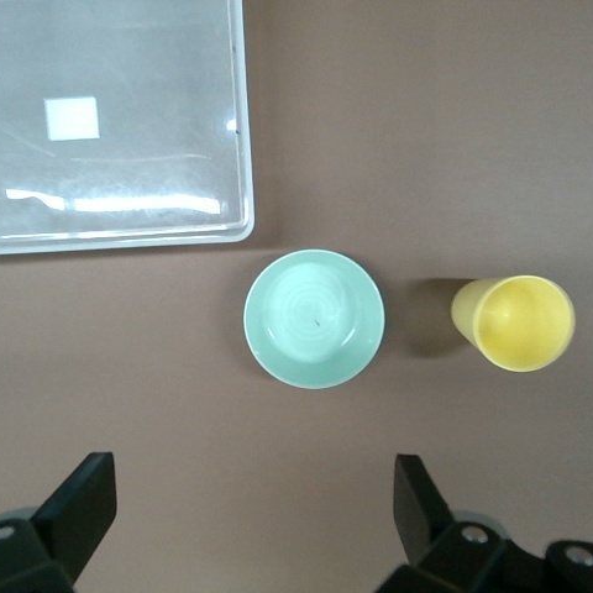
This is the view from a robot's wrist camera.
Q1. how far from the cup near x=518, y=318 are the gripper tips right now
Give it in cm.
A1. ~34.6 cm

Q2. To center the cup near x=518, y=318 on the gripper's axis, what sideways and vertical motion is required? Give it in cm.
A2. 21.9 cm right, 2.4 cm up

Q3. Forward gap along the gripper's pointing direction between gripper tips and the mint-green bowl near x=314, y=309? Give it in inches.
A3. ~11.3 in

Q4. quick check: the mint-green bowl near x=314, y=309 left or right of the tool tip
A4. Right

